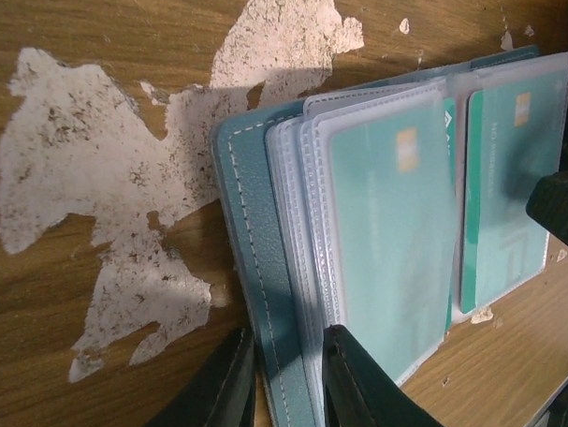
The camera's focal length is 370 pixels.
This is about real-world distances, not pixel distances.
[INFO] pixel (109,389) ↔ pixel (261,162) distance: 6 centimeters.
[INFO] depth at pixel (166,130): 7 centimeters.
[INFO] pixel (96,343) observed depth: 7 centimeters.
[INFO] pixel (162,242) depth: 8 centimeters.
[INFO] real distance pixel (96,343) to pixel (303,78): 8 centimeters.
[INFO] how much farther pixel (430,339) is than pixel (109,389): 5 centimeters.
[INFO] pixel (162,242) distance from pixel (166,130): 2 centimeters.
